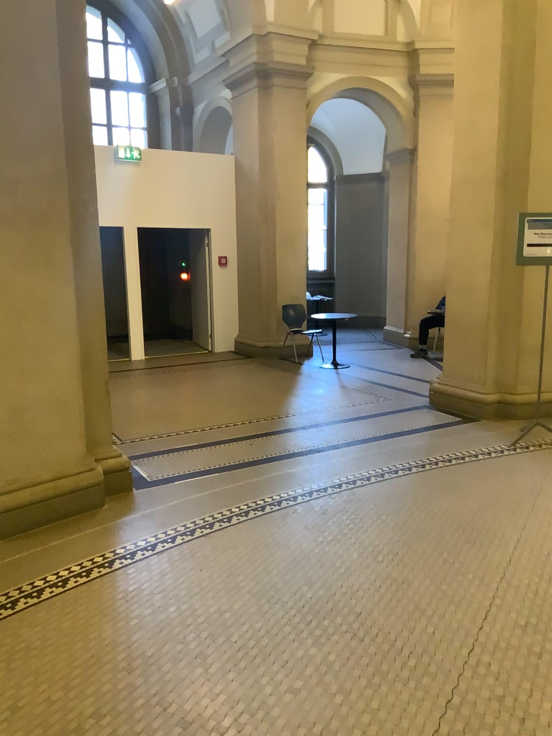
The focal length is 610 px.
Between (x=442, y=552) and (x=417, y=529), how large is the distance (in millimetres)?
280

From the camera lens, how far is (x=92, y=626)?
8.30ft

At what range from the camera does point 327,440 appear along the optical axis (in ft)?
16.2

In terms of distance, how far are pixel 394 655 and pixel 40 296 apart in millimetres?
2584

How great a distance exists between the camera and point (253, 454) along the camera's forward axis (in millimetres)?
4660

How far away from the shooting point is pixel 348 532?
3375mm

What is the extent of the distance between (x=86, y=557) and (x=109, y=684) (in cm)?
100

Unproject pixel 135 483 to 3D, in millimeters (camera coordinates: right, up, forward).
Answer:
(-937, -826, 4098)

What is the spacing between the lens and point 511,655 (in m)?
2.32

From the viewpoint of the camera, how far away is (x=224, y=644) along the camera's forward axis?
242cm

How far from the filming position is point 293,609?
2643 millimetres

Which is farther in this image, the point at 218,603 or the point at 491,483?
the point at 491,483

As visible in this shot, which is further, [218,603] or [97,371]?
[97,371]

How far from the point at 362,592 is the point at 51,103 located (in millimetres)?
3009

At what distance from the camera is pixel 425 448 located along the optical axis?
4703mm

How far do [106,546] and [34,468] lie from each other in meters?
0.68

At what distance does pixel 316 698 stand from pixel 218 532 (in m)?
1.37

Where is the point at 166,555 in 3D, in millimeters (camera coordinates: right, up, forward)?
(-555, -1001, 3135)

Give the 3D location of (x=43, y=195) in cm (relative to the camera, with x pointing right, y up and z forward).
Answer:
(-129, 91, 340)

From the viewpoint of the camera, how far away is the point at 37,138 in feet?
10.9
